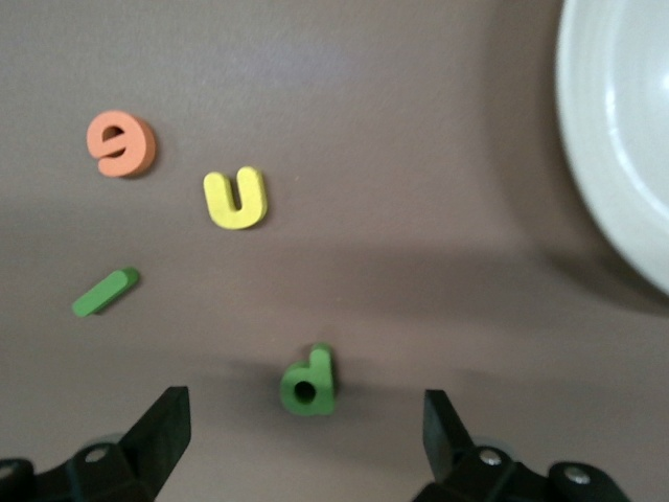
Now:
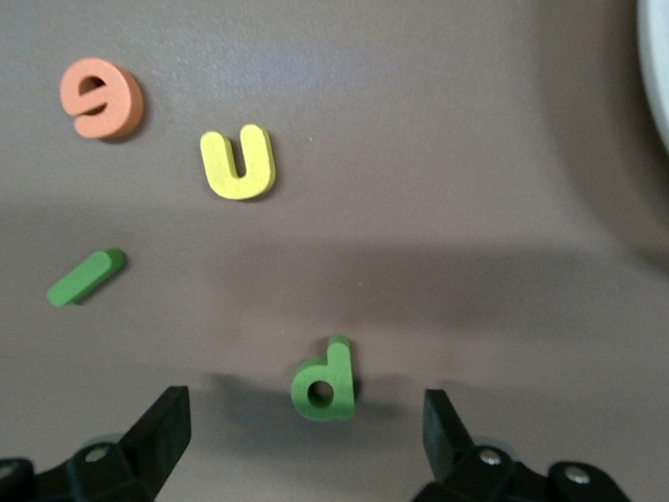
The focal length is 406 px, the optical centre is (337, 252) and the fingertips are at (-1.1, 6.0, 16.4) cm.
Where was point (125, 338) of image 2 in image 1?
[138, 343]
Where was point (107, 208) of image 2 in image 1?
[123, 234]
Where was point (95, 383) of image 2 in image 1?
[111, 381]
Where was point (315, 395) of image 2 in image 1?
[300, 393]
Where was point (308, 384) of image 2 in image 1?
[294, 384]
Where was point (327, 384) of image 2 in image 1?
[310, 384]
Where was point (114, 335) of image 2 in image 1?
[128, 340]
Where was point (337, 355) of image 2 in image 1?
[318, 359]
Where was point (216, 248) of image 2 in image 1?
[217, 268]
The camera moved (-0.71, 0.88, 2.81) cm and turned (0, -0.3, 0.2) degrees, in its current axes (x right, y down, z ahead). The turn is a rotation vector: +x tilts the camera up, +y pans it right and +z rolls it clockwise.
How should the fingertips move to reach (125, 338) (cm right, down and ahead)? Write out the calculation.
Same point in image 1: (138, 343)
Lens distortion: small
Corrected for the turn = (138, 343) rotated by (0, 0.3, -0.2) degrees = (141, 343)
Parallax in x = 141 − 125 = 16 px
Pixels from centre = 141 − 337 = -196 px
Depth = (focal length × move right − pixels from centre × move ahead) ÷ parallax = (406 × (-0.71) − (-196) × 2.81) ÷ 16 = (-288.26 − (-550.76)) ÷ 16 = 262.5 ÷ 16 = 16.4 cm
Right of the camera = (x − centre x) × depth ÷ focal length = (125 − 337) × 16.4 ÷ 406 = -8.6 cm
Down from the camera = (y − centre y) × depth ÷ focal length = (338 − 252) × 16.4 ÷ 406 = 3.5 cm
Offset = (right, down, depth) − fingertips = (-8.6, 3.5, 16.4) − (-1.1, 6.0, 16.4) = (-7.5, -2.5, 0.0) cm
Between the fingers? no
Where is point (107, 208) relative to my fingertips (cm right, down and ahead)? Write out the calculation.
Same point in image 1: (123, 234)
Lens distortion: small
Corrected for the turn = (123, 234) rotated by (0, 0.3, -0.2) degrees = (126, 235)
Parallax in y = 235 − 208 = 27 px
Pixels from centre = 235 − 252 = -17 px
Depth = (focal length × move down − pixels from centre × move ahead) ÷ parallax = (406 × 0.88 − (-17) × 2.81) ÷ 27 = (357.28 − (-47.77)) ÷ 27 = 405.05 ÷ 27 = 15.0 cm
Right of the camera = (x − centre x) × depth ÷ focal length = (107 − 337) × 15.0 ÷ 406 = -8.5 cm
Down from the camera = (y − centre y) × depth ÷ focal length = (208 − 252) × 15.0 ÷ 406 = -1.6 cm
Offset = (right, down, depth) − fingertips = (-8.5, -1.6, 15.0) − (-1.1, 6.0, 16.4) = (-7.4, -7.6, -1.4) cm
Between the fingers? no
